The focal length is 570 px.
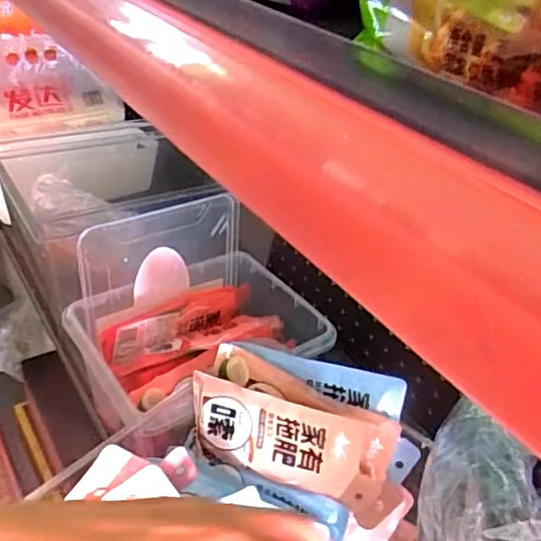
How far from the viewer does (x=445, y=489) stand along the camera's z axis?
29.1 centimetres

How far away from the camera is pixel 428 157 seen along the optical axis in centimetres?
11.2

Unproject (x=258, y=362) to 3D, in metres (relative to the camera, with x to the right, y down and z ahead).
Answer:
(-0.008, 0.065, 0.404)

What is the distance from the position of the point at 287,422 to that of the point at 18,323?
2.580 ft

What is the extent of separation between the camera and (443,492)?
0.29 metres

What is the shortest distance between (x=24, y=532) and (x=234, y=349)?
8.80 inches

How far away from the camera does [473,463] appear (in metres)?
0.29

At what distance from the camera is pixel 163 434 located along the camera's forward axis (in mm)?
408

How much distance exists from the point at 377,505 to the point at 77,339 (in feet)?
0.86

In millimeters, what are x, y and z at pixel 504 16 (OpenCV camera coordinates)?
(48, -52, 116)

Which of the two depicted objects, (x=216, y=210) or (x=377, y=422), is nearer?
(x=377, y=422)

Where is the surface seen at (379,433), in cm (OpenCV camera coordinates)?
(7.1, 10.7, 37.5)

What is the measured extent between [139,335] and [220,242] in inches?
4.74

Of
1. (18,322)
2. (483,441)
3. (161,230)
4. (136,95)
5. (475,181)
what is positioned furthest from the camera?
(18,322)

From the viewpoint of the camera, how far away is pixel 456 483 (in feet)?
0.95

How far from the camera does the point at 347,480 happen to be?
0.37 metres

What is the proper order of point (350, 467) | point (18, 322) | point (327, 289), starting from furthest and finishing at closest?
point (18, 322) > point (327, 289) > point (350, 467)

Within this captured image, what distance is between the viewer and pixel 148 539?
0.20 m

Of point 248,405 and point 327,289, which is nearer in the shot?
point 248,405

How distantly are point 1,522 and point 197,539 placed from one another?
68 mm

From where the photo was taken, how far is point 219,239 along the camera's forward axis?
0.56 metres

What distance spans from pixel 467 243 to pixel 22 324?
102.9cm

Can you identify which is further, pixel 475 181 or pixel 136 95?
pixel 136 95
